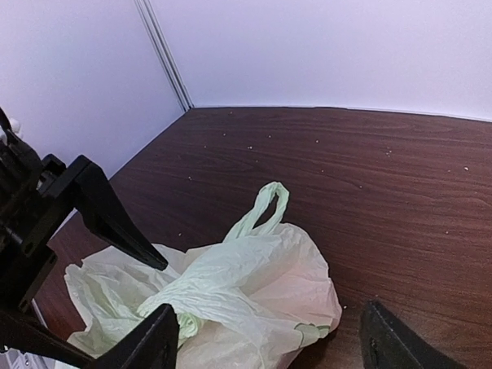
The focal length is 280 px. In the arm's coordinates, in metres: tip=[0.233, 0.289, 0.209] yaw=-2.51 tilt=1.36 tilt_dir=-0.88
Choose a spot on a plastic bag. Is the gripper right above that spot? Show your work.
Plastic bag: at (223, 300)
Going straight down, the gripper lands: below the picture
Error right in the picture ≈ -0.044 m
Error up in the picture ≈ 0.040 m
Picture right, in the arm's axes = (cos(yaw), sin(yaw)) = (cos(-2.51), sin(-2.51)) = (-0.807, -0.590)
Picture up, in the arm's axes = (-sin(yaw), cos(yaw)) = (0.590, -0.807)
Move = error right × picture right + error up × picture up = -0.044 × (-0.807, -0.590) + 0.040 × (0.590, -0.807) = (0.059, -0.006) m
New position = tip + move = (0.233, 0.289) + (0.059, -0.006) = (0.292, 0.283) m
Length of the move = √(0.059² + (-0.006)²) = 0.059 m
Lined up (within 0.02 m)? 0.059 ≥ 0.02, so no
